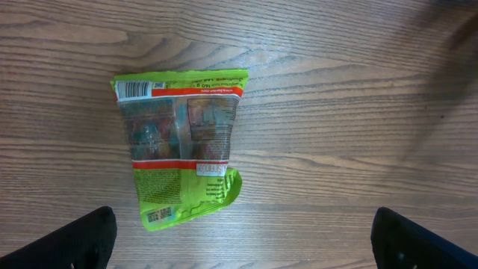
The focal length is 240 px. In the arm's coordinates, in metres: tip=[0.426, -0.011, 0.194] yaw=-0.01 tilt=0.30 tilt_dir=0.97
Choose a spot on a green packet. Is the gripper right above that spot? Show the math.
Green packet: pixel (178, 104)
Going straight down, the gripper lands at: (213, 138)
Error right in the picture ≈ -0.033 m
Error up in the picture ≈ 0.031 m
Picture right, in the arm's axes = (cos(yaw), sin(yaw)) = (cos(-0.01), sin(-0.01)) = (1.000, -0.010)
Picture up, in the arm's axes = (-sin(yaw), cos(yaw)) = (0.010, 1.000)
Move = error right * picture right + error up * picture up = -0.033 * (1.000, -0.010) + 0.031 * (0.010, 1.000) = (-0.033, 0.031) m
Target = tip + move = (0.426, -0.011) + (-0.033, 0.031) = (0.393, 0.020) m
Length of the move = sqrt((-0.033)^2 + 0.031^2) = 0.045 m
Lined up (within 0.02 m)? 0.045 >= 0.02, so no
